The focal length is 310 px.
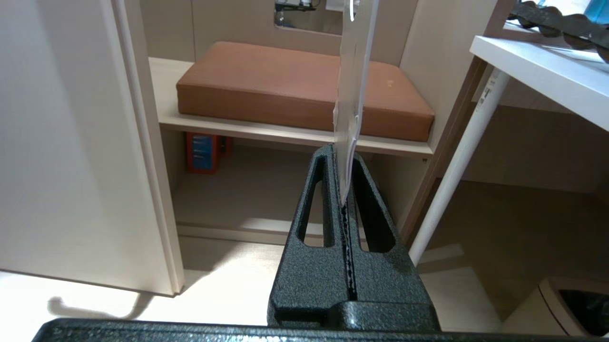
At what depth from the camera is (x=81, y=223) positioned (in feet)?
2.341

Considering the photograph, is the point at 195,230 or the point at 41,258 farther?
the point at 195,230

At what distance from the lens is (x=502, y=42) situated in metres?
0.637

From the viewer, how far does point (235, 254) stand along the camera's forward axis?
0.995 metres

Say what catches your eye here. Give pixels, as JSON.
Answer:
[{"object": "sign", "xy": [352, 80]}]

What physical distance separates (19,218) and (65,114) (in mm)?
357

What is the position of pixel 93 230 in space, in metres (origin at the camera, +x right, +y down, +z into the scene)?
(-0.501, 0.138, 0.721)

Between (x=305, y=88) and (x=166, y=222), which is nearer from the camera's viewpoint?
(x=166, y=222)

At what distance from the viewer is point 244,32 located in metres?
1.123

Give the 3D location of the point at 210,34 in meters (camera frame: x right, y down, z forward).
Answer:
(-0.350, -0.498, 1.124)

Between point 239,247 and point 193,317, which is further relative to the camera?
point 239,247

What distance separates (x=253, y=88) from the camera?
0.803 metres

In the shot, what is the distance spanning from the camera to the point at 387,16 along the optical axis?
1105mm

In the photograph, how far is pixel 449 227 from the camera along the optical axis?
1.223 meters

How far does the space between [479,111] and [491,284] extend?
0.657 m

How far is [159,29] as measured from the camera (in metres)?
1.108

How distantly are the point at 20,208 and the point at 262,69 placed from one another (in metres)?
0.687

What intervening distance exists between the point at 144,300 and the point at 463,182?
1397 millimetres
